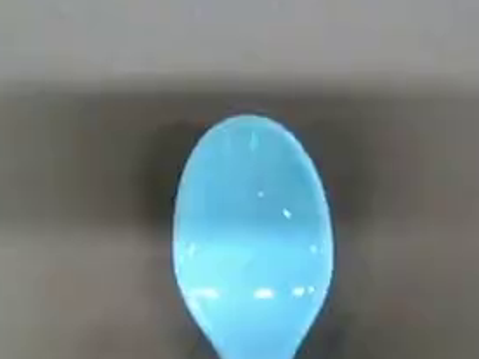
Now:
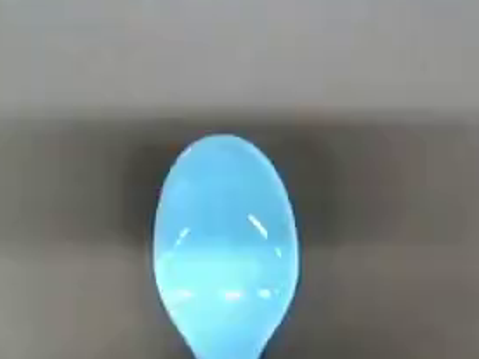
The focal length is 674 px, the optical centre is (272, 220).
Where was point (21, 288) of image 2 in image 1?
[7, 280]
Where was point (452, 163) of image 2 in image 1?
out of view
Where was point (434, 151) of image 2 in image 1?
[477, 121]
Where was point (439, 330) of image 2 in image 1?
out of view
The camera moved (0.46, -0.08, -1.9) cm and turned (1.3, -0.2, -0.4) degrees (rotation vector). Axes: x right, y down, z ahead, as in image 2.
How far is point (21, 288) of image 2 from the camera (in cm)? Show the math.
In image 1: (7, 280)
Lens distortion: small
With the camera's turn undone = (7, 280) rotated by (-1.3, 0.2, 0.4) degrees = (9, 294)
Parallax in x = 9 − 21 = -12 px
Pixels from centre = 9 − 272 = -263 px
Depth = (focal length × move right − pixels from centre × move ahead) / parallax = (674 × 0.46 − (-263) × (-1.9)) / (-12) = (310.04 − 499.7) / (-12) = -189.66 / (-12) = 15.8 cm
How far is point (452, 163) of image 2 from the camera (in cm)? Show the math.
In image 1: out of view, so can't triangulate
Estimated depth ≈ 15.2 cm
